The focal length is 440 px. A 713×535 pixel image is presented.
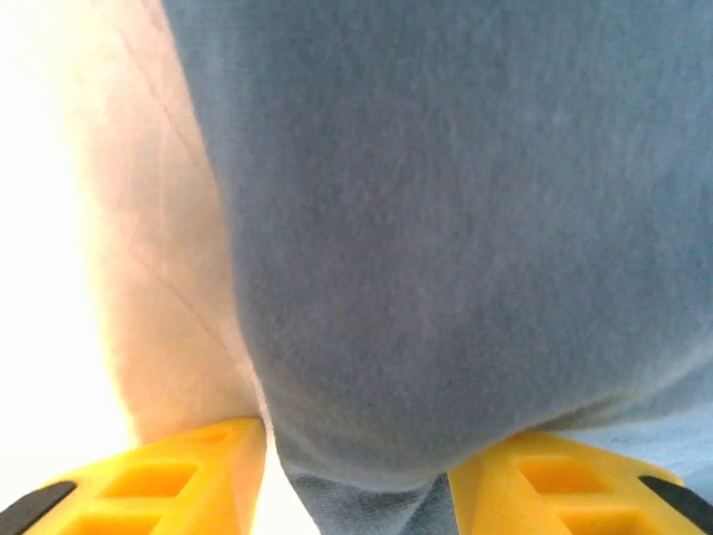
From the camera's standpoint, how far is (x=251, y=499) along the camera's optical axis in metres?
0.083

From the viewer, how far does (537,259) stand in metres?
0.070

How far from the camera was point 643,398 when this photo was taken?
84 mm

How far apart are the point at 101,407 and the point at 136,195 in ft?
0.136

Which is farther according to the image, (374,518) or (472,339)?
(374,518)

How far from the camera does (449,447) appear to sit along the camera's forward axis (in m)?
0.076

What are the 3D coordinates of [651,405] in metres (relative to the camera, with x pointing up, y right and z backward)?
(-0.028, 0.062, -0.089)

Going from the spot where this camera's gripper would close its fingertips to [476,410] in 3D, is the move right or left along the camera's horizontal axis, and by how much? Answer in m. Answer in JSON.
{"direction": "right", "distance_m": 0.021}

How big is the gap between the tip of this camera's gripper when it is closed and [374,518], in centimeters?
2.1

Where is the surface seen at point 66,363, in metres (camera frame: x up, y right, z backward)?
(-0.016, -0.047, -0.072)

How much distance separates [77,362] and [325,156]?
5.4cm

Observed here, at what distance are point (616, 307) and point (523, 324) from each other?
1.6 cm

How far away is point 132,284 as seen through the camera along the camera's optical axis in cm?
6.9

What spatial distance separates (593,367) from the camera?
0.242ft

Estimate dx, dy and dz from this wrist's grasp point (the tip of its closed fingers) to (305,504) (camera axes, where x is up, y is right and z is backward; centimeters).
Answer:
(-1.6, -1.0, -0.1)

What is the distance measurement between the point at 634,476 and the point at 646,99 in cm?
5.6

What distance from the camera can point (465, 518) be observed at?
8.0cm

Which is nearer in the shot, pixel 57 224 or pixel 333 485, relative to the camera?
pixel 57 224

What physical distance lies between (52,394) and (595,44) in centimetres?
10.1

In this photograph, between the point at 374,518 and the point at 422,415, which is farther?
the point at 374,518

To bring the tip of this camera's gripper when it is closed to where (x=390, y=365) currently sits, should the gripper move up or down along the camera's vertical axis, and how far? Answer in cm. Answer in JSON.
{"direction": "up", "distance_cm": 1.9}

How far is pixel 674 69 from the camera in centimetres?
6.3

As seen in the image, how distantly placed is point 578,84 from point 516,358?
43 mm

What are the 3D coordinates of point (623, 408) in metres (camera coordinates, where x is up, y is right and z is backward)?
(-0.027, 0.054, -0.085)

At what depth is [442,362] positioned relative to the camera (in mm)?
73
